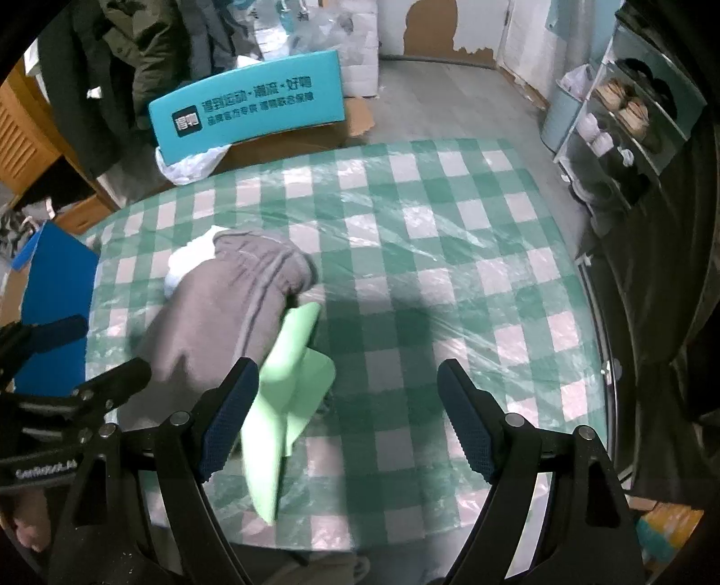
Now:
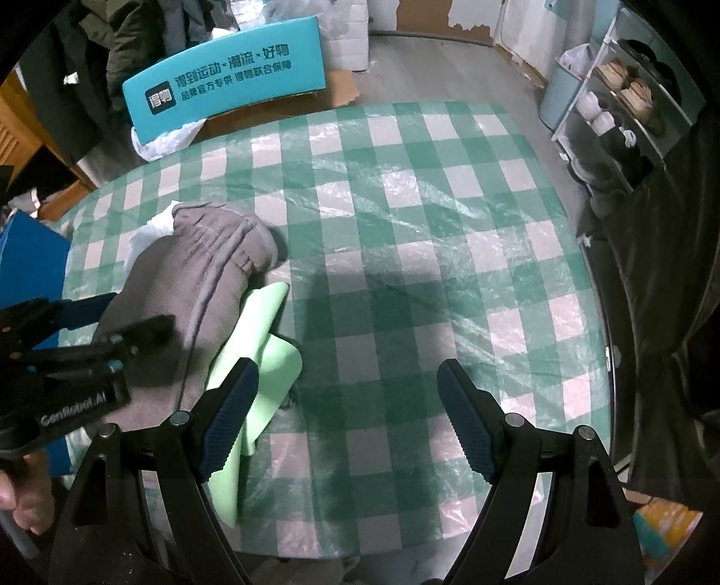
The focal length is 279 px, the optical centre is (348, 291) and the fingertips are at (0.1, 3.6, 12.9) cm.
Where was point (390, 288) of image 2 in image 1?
[412, 309]
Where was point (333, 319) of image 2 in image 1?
[363, 336]
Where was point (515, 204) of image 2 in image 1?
[518, 233]
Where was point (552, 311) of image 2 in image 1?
[550, 326]
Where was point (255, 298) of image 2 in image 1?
[293, 316]
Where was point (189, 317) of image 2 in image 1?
[238, 332]
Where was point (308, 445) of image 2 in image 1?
[341, 446]
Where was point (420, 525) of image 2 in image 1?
[440, 515]
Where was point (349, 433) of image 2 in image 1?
[377, 434]
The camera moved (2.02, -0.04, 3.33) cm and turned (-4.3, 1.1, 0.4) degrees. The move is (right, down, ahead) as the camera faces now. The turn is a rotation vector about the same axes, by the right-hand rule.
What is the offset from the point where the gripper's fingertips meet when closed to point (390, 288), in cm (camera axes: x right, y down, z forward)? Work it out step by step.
Same point in image 1: (412, 309)
Lens distortion: too large to triangulate
Depth by eye ≈ 21.4 cm
Right of the camera = (x − centre x) × depth ÷ focal length = (390 − 348) × 21.4 ÷ 279 = 3.2 cm
Down from the camera = (y − centre y) × depth ÷ focal length = (288 − 291) × 21.4 ÷ 279 = -0.2 cm
From the fingertips = (right, down, depth) − fingertips = (3.2, -0.2, 21.4) − (0.1, 3.6, 12.9) = (3.1, -3.8, 8.5) cm
Between the fingers? no
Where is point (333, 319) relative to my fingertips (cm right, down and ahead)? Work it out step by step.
Same point in image 1: (363, 336)
Lens distortion: small
Corrected for the turn = (363, 336) rotated by (4.3, -1.1, -0.4) degrees = (358, 315)
Shift in x = 358 − 333 = 25 px
Pixels from centre = 358 − 348 = 10 px
Depth = (focal length × move right − pixels from centre × move ahead) ÷ shift = (279 × 2.02 − 10 × 3.33) ÷ 25 = (563.58 − 33.3) ÷ 25 = 530.28 ÷ 25 = 21.2 cm
Right of the camera = (x − centre x) × depth ÷ focal length = (333 − 348) × 21.2 ÷ 279 = -1.1 cm
Down from the camera = (y − centre y) × depth ÷ focal length = (319 − 291) × 21.2 ÷ 279 = 2.1 cm
From the fingertips = (right, down, depth) − fingertips = (-1.1, 2.1, 21.2) − (0.1, 3.6, 12.9) = (-1.2, -1.5, 8.3) cm
Between the fingers? no
